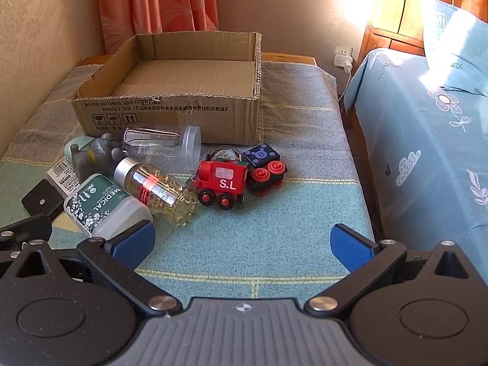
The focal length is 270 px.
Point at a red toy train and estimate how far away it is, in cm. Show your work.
Pixel: (221, 181)
Endpoints: (196, 189), (286, 166)
Size in the image = sqrt((286 - 196)^2 + (189 - 166)^2) = 93 px
Real size ≈ 10.1 cm
Depth = focal length * real size / size in the image = 270 * 10.1 / 93 = 29.3 cm
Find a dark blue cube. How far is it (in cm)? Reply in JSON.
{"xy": [262, 155], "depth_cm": 31.8}
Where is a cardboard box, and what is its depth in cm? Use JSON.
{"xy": [201, 79], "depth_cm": 46.1}
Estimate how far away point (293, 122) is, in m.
0.408
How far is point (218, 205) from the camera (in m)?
0.282
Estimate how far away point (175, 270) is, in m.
0.245
